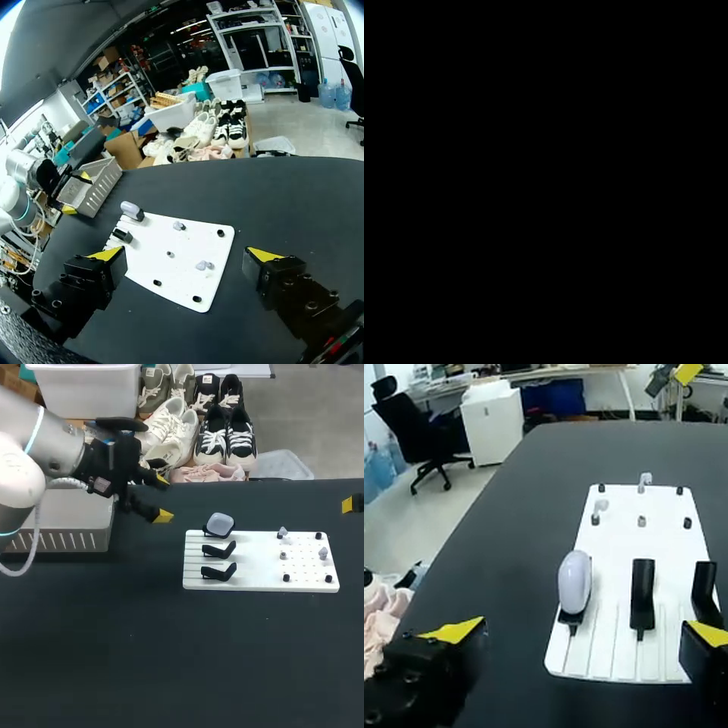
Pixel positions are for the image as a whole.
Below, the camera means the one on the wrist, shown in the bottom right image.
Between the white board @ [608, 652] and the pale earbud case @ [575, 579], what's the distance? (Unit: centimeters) 7 cm
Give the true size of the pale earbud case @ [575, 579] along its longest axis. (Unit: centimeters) 6 cm
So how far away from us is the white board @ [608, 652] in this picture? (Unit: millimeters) 217 mm
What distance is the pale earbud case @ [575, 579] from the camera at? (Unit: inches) 9 in
